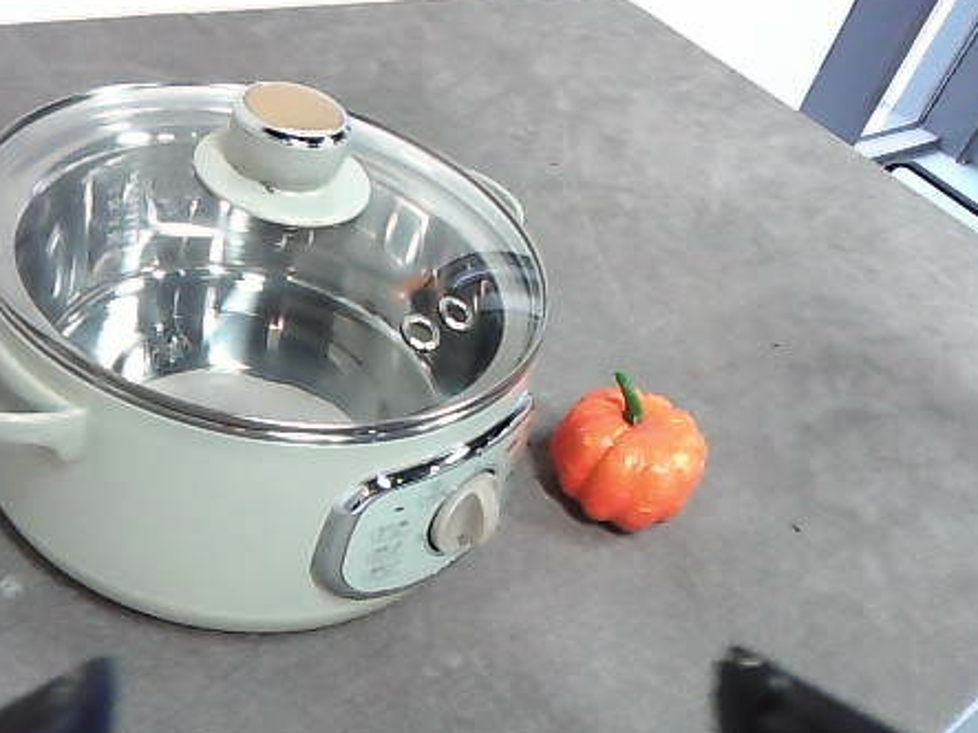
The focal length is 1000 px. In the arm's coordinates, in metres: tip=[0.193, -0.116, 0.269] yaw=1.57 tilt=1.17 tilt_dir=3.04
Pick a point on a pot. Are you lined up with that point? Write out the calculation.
Pot: at (204, 495)
Spot straight below the gripper: below the image
Error right in the image: about -0.045 m
Error up in the image: about 0.182 m
Image right, in the arm's axes = (cos(yaw), sin(yaw)) = (cos(1.57), sin(1.57)) = (0.001, 1.000)
Image up, in the arm's axes = (-sin(yaw), cos(yaw)) = (-1.000, 0.001)
Move = error right * image right + error up * image up = -0.045 * (0.001, 1.000) + 0.182 * (-1.000, 0.001) = (-0.182, -0.045) m
Goal = tip + move = (0.193, -0.116) + (-0.182, -0.045) = (0.011, -0.161) m
Length of the move = sqrt((-0.182)^2 + (-0.045)^2) = 0.187 m
Lined up (within 0.02 m)? 0.187 >= 0.02, so no
